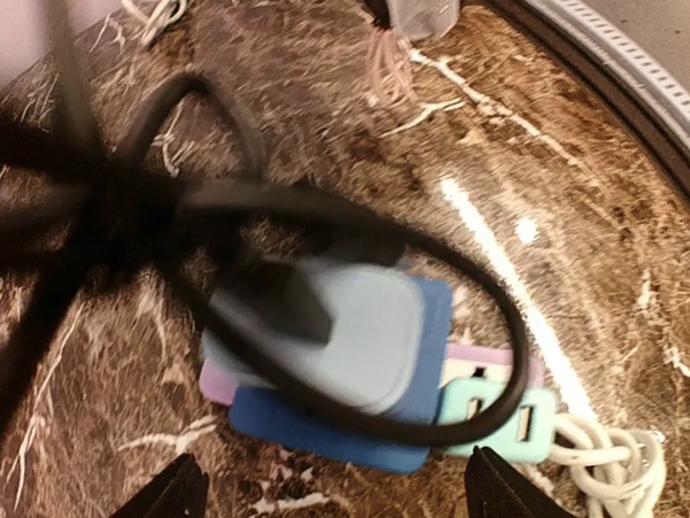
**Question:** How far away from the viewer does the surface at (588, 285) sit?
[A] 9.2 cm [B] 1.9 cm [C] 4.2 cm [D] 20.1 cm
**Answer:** [D]

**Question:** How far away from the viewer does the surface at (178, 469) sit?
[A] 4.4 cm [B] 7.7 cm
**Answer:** [B]

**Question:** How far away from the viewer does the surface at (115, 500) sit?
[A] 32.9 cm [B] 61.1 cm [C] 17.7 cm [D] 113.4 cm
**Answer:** [C]

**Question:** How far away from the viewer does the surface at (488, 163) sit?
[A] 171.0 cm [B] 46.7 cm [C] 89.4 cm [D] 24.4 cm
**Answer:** [D]

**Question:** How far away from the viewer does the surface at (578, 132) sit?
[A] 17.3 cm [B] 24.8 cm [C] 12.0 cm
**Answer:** [B]

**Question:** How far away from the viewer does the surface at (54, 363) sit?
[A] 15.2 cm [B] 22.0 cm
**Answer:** [B]

